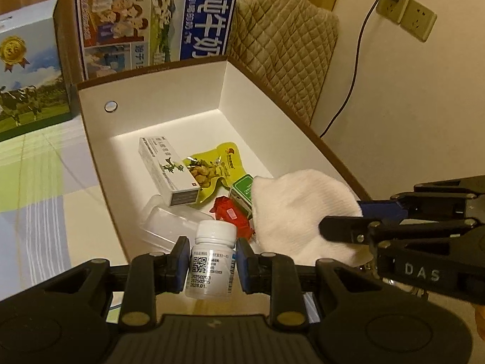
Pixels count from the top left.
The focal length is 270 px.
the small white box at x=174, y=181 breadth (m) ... 0.044
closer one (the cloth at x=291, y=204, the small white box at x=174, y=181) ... cloth
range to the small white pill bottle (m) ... 0.131
